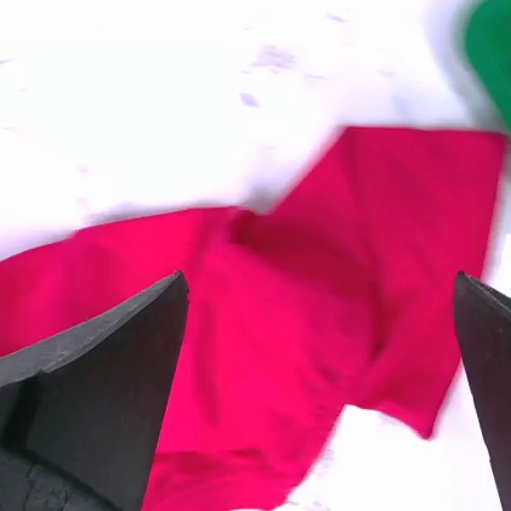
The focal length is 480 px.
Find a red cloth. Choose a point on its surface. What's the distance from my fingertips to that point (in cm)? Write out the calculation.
Where the fingertips would meet: pixel (318, 287), depth: about 14.9 cm
Red cloth: pixel (319, 297), depth: about 26.4 cm
Forward = object depth - fingertip depth = 26.4 - 14.9 = 11.5 cm
Right of the fingertips: about -0.1 cm
Down from the fingertips: about 2.2 cm
Total distance = sqrt(forward^2 + right^2 + down^2) = sqrt(11.5^2 + (-0.1)^2 + 2.2^2) = 11.7 cm
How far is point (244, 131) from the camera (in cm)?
29.0
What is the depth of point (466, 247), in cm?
25.7
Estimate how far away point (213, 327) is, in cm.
29.3
